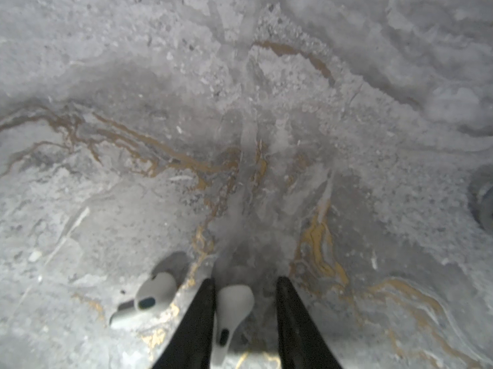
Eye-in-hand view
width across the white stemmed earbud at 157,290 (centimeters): 1
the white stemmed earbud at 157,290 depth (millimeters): 85
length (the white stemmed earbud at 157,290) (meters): 0.03
